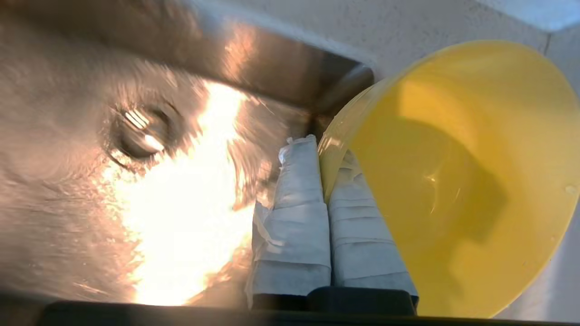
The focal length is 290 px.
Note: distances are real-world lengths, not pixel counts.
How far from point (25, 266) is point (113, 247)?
4.70 inches

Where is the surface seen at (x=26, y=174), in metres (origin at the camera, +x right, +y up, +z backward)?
(-0.384, -0.015, -0.419)

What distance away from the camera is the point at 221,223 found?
0.46m

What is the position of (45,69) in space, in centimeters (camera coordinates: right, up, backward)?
(-35.8, 13.8, -42.0)

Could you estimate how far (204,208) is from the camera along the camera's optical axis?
46.0cm

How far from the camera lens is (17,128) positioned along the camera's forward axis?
41.6 centimetres

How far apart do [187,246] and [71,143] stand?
23.1cm

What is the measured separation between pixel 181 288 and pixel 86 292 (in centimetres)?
13.6

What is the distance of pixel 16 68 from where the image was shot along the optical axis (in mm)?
414

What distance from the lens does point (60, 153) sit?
1.400ft

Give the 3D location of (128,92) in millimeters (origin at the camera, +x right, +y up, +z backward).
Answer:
(-248, 110, -442)

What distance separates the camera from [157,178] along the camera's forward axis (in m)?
0.45

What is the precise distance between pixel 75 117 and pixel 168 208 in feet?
0.63

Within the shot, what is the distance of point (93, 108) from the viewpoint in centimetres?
43.3

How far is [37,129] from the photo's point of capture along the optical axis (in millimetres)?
421

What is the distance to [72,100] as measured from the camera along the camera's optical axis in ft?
1.41

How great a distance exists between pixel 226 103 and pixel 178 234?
8.59 inches
